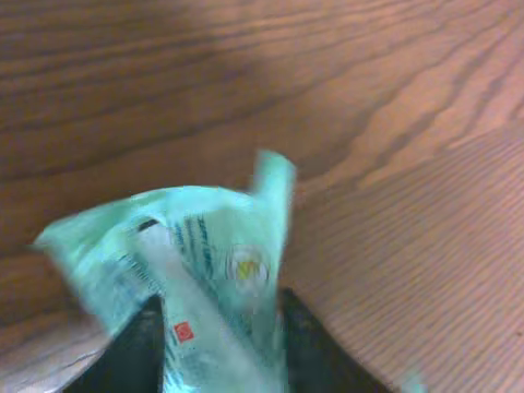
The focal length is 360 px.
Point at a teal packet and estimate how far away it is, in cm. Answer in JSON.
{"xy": [182, 243], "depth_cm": 13.1}
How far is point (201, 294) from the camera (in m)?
0.130
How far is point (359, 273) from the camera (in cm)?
17.0
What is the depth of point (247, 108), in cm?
15.9
